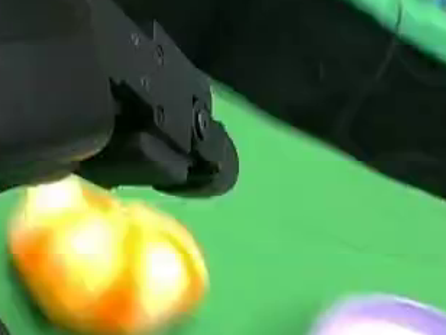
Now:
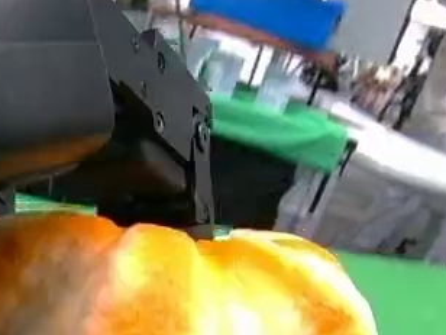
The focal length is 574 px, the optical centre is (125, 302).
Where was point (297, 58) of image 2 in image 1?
out of view
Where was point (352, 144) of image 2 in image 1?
out of view
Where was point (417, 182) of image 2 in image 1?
out of view
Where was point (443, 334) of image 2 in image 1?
out of view
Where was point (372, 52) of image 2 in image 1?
out of view
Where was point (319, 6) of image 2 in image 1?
out of view
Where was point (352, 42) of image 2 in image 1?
out of view
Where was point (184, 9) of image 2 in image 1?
out of view
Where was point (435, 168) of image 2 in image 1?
out of view
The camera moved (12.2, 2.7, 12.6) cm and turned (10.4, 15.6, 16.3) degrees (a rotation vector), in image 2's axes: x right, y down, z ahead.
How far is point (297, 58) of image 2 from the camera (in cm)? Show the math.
In image 1: out of view, so can't triangulate
Depth ≈ 92.8 cm
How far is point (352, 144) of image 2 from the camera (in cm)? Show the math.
In image 1: out of view, so can't triangulate
Depth ≈ 87.5 cm
